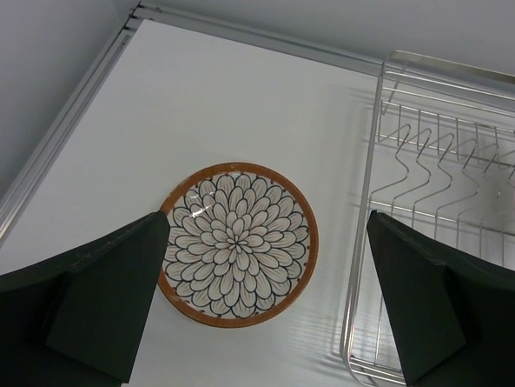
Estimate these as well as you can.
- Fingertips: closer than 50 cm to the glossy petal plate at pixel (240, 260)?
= yes
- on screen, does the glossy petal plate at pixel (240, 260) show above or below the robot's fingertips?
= below
